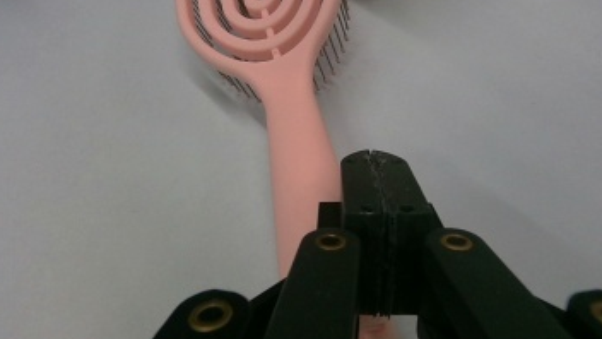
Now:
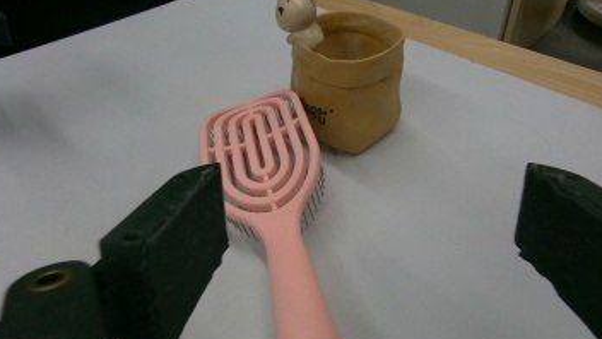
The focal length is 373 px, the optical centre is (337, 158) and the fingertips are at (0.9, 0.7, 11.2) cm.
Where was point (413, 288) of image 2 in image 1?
[467, 162]
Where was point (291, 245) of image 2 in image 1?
[298, 103]
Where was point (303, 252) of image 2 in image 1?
[318, 112]
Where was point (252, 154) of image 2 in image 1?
out of view
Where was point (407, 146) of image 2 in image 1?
out of view
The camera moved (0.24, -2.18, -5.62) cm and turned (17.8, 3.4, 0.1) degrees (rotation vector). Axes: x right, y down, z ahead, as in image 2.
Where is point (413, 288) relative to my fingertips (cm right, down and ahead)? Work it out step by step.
Match in image 1: (467, 162)
Lens distortion: small
With the camera's turn undone = (467, 162) rotated by (-17.8, -3.4, -0.1) degrees = (449, 281)
Disparity in x = 449 - 413 = 36 px
Pixels from centre = 449 - 337 = 112 px
Depth = (focal length · move right - pixels from centre · move ahead) / disparity = (373 · 0.24 - 112 · (-5.62)) / 36 = (89.52 - (-629.44)) / 36 = 718.96 / 36 = 20.0 cm
Right of the camera = (x - centre x) · depth / focal length = (413 - 337) · 20.0 / 373 = 4.1 cm
Down from the camera = (y - centre y) · depth / focal length = (288 - 158) · 20.0 / 373 = 7.0 cm
Offset = (right, down, depth) - fingertips = (4.1, 7.0, 20.0) - (0.9, 0.7, 11.2) = (3.2, 6.3, 8.8) cm
Would closing now pinch that exact spot? no
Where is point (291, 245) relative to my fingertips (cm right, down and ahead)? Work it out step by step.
Match in image 1: (298, 103)
Lens distortion: small
With the camera's turn undone = (298, 103) rotated by (-17.8, -3.4, -0.1) degrees = (275, 220)
Disparity in y = 220 - 245 = -25 px
Pixels from centre = 220 - 158 = 62 px
Depth = (focal length · move down - pixels from centre · move ahead) / disparity = (373 · (-2.18) - 62 · (-5.62)) / (-25) = (-813.14 - (-348.44)) / (-25) = -464.7 / (-25) = 18.6 cm
Right of the camera = (x - centre x) · depth / focal length = (291 - 337) · 18.6 / 373 = -2.3 cm
Down from the camera = (y - centre y) · depth / focal length = (245 - 158) · 18.6 / 373 = 4.3 cm
Offset = (right, down, depth) - fingertips = (-2.3, 4.3, 18.6) - (0.9, 0.7, 11.2) = (-3.2, 3.6, 7.4) cm
Would closing now pinch that exact spot? no
